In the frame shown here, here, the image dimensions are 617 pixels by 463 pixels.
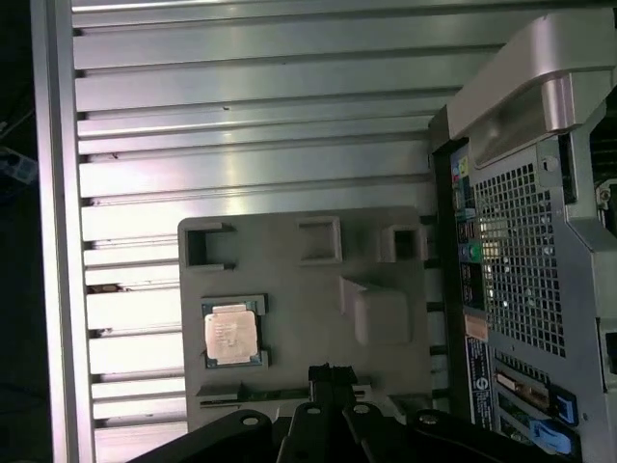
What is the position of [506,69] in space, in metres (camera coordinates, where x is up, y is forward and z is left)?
(0.094, 0.214, -0.112)

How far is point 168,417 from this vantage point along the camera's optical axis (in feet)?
1.114

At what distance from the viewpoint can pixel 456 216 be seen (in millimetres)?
328

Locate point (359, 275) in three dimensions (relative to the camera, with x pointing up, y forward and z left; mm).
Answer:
(-35, 341, -45)

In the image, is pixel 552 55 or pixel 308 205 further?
pixel 308 205

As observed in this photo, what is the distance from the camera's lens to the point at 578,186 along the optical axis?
0.647ft

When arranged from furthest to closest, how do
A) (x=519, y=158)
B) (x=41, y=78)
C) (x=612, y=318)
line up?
(x=41, y=78)
(x=519, y=158)
(x=612, y=318)

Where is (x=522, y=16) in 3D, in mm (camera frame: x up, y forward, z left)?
(210, 360, -204)

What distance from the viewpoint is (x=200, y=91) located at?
0.350m

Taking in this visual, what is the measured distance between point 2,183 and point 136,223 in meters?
1.097

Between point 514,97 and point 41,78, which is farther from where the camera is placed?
point 41,78

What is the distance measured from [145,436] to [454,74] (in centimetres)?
43.6

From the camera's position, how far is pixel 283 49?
35.3 cm

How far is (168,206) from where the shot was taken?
1.130 feet

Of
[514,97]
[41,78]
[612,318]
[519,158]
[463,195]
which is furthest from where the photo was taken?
[41,78]

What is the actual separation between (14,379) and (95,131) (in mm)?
1160

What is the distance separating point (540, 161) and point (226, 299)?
9.82 inches

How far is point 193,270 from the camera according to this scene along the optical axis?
0.300 metres

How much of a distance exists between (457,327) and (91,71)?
40.6 centimetres

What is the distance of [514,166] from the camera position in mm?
239

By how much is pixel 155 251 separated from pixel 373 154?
0.712 feet

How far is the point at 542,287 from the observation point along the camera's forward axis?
0.220 meters

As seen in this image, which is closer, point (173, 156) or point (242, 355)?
point (242, 355)
